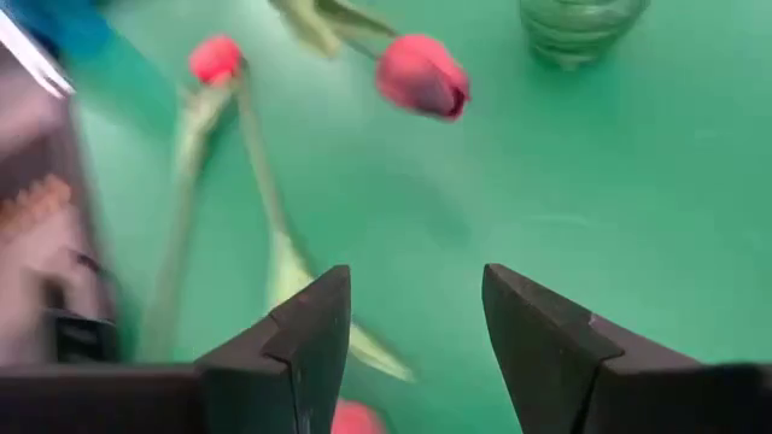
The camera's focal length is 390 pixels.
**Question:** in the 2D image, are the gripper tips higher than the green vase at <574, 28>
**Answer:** no

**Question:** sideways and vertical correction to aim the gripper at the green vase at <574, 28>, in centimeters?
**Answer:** 10.1 to the right, 7.7 up

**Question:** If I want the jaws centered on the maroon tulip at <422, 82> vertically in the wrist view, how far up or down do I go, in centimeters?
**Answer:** 4.9 up

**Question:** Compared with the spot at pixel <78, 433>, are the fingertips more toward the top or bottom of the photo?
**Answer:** top

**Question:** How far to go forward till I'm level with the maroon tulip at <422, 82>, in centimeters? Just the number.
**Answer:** 7.7

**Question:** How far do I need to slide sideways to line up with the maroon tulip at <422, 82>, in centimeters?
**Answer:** 0.5 to the right

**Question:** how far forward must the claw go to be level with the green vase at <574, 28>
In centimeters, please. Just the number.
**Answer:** 15.6

